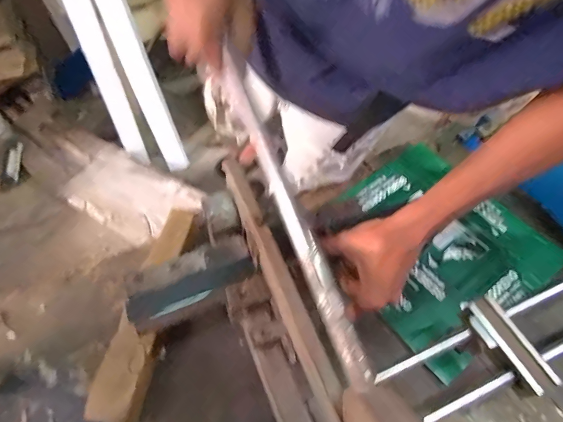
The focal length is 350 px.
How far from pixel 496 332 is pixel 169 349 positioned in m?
0.380

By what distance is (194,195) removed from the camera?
1.358 meters

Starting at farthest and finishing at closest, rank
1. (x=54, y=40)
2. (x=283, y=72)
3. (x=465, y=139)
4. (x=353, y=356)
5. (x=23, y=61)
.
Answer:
(x=54, y=40)
(x=23, y=61)
(x=465, y=139)
(x=283, y=72)
(x=353, y=356)

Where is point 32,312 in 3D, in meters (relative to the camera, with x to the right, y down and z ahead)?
(-0.346, 0.141, 0.470)

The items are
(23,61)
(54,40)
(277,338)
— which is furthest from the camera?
(54,40)

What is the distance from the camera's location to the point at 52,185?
1.680 metres

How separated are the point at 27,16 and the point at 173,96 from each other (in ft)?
2.294

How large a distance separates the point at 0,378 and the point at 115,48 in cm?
126.3

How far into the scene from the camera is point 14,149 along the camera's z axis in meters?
1.521

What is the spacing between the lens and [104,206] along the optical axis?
4.350ft

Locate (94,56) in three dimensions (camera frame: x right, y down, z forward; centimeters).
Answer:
(-73.3, -60.6, 133.9)

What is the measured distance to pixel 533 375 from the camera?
34.8cm

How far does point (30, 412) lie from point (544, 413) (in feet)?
2.002

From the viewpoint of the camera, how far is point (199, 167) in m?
1.622

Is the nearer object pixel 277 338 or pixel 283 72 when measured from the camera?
pixel 277 338

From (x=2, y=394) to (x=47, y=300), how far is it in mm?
119

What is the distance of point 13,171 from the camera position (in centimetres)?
153.9

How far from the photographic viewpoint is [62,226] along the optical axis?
61.69 inches

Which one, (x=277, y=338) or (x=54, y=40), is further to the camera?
(x=54, y=40)

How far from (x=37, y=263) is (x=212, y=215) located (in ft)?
4.721

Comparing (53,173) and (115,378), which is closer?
(115,378)

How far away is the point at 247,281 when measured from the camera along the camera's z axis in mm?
384

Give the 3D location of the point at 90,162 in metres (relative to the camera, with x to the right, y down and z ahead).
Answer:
(-0.831, -0.212, 1.480)
